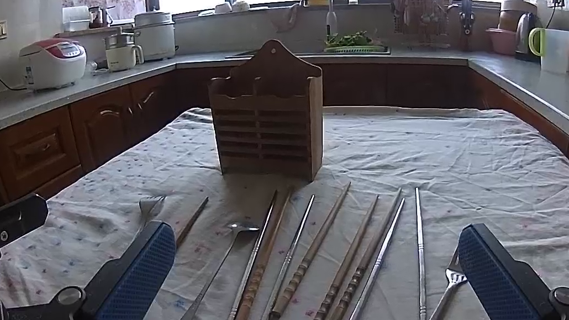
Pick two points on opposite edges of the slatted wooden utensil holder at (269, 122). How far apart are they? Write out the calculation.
Real size ≈ 19.2 cm
Opposite edges: (265, 41), (265, 173)
Apparent size = 173 − 41 = 132 px
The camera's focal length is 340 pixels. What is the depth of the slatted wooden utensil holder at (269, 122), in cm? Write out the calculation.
Depth = focal length × real size / apparent size = 340 × 19.2 / 132 = 49.5 cm
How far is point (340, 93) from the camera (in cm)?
152.1
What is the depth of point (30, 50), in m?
1.057
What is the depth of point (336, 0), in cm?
202.5
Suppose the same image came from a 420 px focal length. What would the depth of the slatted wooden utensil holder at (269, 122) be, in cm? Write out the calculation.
Depth = focal length × real size / apparent size = 420 × 19.2 / 132 = 61.1 cm
